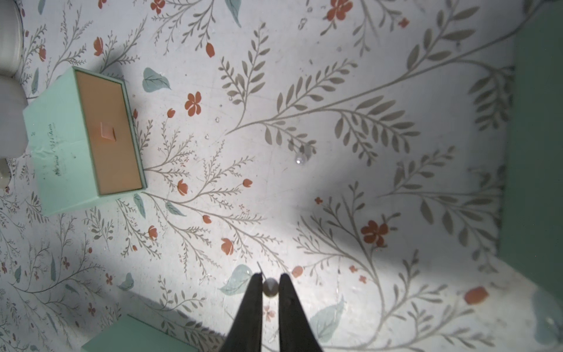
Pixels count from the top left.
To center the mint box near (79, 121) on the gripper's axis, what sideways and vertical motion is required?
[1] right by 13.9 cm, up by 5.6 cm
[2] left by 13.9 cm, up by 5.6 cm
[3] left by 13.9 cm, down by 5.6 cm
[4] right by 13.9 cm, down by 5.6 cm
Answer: [2]
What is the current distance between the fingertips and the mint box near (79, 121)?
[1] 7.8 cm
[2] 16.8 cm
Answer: [2]
